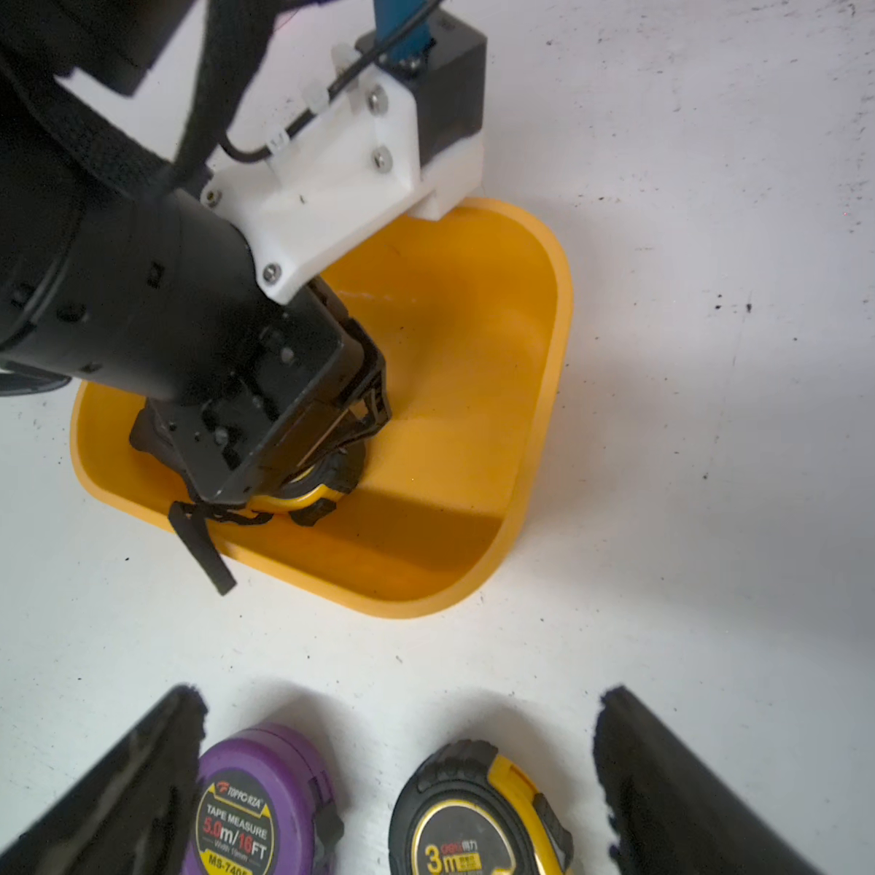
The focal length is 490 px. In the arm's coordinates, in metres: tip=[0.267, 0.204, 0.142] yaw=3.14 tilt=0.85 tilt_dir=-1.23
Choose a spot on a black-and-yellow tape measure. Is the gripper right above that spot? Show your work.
Black-and-yellow tape measure: pixel (474, 818)
Going straight down, the gripper lands at: (502, 657)
Error right in the picture ≈ -0.008 m
Error up in the picture ≈ -0.047 m
Picture right, in the arm's axes = (cos(yaw), sin(yaw)) = (cos(3.14), sin(3.14)) = (-1.000, 0.002)
Picture up, in the arm's axes = (-sin(yaw), cos(yaw)) = (-0.002, -1.000)
Move = error right × picture right + error up × picture up = -0.008 × (-1.000, 0.002) + (-0.047) × (-0.002, -1.000) = (0.008, 0.047) m
New position = tip + move = (0.267, 0.204) + (0.008, 0.047) = (0.275, 0.251) m
Length of the move = √(0.008² + 0.047²) = 0.048 m
Lined up (within 0.02 m)? 0.048 ≥ 0.02, so no
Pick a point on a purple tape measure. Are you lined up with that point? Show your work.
Purple tape measure: pixel (270, 827)
Going straight down, the gripper lands at: (502, 657)
Error right in the picture ≈ -0.093 m
Error up in the picture ≈ -0.061 m
Picture right, in the arm's axes = (cos(yaw), sin(yaw)) = (cos(3.14), sin(3.14)) = (-1.000, 0.002)
Picture up, in the arm's axes = (-sin(yaw), cos(yaw)) = (-0.002, -1.000)
Move = error right × picture right + error up × picture up = -0.093 × (-1.000, 0.002) + (-0.061) × (-0.002, -1.000) = (0.093, 0.061) m
New position = tip + move = (0.267, 0.204) + (0.093, 0.061) = (0.360, 0.265) m
Length of the move = √(0.093² + 0.061²) = 0.111 m
Lined up (within 0.02 m)? 0.111 ≥ 0.02, so no
